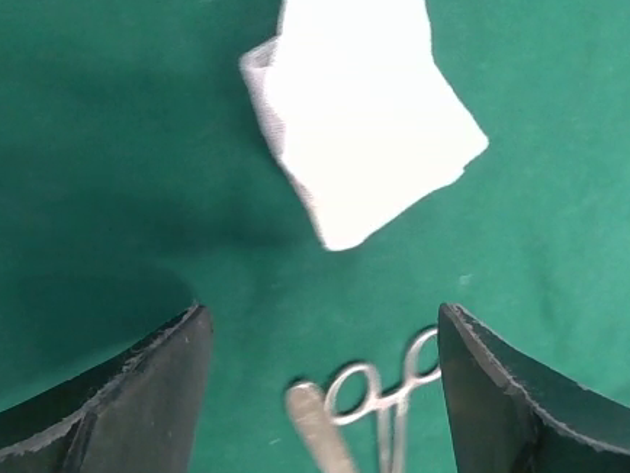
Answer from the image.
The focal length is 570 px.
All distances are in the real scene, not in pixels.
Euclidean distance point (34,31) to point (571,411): 115mm.
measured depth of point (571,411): 78mm.
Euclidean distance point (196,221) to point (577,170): 156mm.
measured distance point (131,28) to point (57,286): 60mm.
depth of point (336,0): 136mm.
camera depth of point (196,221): 145mm.
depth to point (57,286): 134mm.
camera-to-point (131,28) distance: 118mm.
